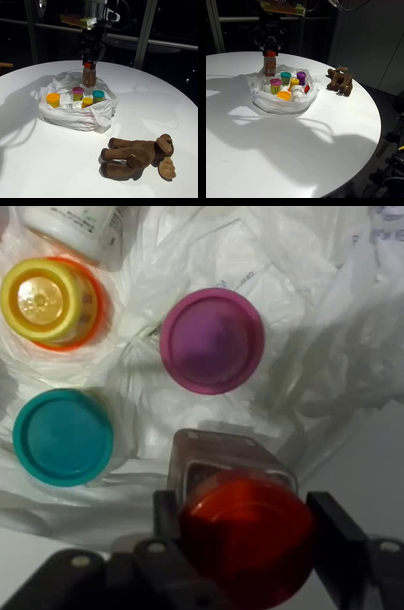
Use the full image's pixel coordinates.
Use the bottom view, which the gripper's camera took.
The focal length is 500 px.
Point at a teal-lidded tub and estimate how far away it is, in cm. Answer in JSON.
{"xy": [63, 438], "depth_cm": 25.5}
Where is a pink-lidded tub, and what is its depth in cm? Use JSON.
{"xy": [212, 341], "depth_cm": 24.6}
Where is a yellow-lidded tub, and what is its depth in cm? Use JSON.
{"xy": [40, 300], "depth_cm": 23.5}
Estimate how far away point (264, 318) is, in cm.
28.6
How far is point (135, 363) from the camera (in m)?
0.29
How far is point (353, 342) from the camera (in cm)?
25.1
